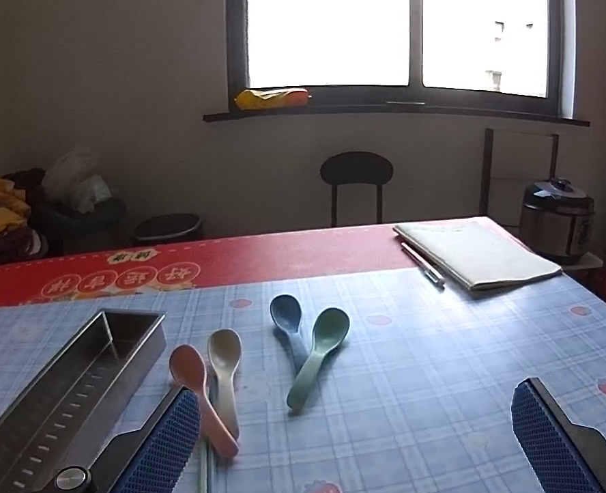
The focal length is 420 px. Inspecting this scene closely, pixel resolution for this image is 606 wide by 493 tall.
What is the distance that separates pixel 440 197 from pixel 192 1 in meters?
1.176

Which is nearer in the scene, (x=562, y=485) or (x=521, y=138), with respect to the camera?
(x=562, y=485)

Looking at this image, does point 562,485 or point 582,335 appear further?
point 582,335

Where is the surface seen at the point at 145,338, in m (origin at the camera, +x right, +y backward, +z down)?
(-0.163, -0.404, 0.090)

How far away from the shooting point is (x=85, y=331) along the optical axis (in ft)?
1.393

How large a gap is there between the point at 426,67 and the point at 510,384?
149.2 centimetres

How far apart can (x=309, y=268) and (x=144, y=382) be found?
1.043ft

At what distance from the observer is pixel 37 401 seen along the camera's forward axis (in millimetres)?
331

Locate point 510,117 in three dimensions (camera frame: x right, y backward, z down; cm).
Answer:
(81.1, -148.3, -53.0)

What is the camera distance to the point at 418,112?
57.13 inches

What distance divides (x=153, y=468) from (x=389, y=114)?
1499 millimetres

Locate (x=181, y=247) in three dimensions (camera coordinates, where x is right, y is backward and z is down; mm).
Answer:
(-226, -761, 0)

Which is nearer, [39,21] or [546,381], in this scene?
[546,381]

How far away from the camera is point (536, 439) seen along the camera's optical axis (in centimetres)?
8.4

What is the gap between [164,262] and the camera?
697 millimetres

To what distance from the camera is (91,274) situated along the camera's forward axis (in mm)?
669

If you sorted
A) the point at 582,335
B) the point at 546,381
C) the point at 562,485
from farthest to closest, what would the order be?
the point at 582,335
the point at 546,381
the point at 562,485

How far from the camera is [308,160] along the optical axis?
1.467 meters

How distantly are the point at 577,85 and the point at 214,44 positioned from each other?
4.862ft

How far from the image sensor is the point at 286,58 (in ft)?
4.862

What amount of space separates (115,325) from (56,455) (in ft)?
0.624

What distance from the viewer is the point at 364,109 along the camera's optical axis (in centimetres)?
142.4

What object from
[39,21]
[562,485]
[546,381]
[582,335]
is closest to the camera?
[562,485]
